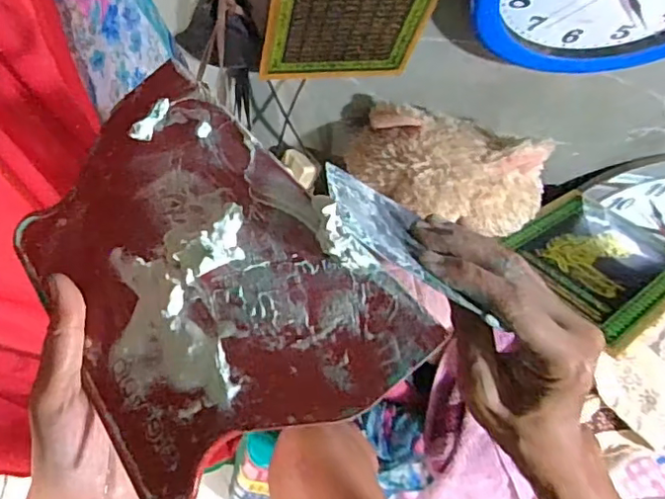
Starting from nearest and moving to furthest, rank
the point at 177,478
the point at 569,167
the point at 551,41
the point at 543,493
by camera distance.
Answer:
the point at 177,478 < the point at 543,493 < the point at 551,41 < the point at 569,167

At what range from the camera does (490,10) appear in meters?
0.66

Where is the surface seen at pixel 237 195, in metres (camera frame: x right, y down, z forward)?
(-0.049, -0.028, 0.281)

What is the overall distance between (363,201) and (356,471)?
1.068 ft

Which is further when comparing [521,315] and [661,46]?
[661,46]

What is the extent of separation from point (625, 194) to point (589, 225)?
0.285 feet

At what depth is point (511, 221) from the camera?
0.86 m

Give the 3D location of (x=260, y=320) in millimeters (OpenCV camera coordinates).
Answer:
(-35, 31, 261)

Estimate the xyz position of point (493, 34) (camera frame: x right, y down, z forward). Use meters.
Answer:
(0.181, -0.255, 0.689)

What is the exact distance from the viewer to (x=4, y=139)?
0.40 m

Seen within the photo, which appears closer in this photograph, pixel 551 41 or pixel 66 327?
pixel 66 327

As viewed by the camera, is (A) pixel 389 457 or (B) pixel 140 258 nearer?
(B) pixel 140 258

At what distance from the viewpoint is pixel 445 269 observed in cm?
29.8

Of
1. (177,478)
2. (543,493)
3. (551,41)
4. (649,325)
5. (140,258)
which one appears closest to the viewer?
(177,478)

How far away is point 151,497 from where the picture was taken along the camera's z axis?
248mm

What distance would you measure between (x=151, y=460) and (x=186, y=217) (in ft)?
0.36

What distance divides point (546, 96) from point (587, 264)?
0.24 m

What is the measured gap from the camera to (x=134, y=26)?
1.603 ft

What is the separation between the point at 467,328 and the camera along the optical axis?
32.5cm

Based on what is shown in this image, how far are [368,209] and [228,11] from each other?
0.45 meters

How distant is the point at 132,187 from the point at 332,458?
1.165 feet

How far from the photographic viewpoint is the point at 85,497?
270 mm

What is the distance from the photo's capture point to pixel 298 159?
0.93m
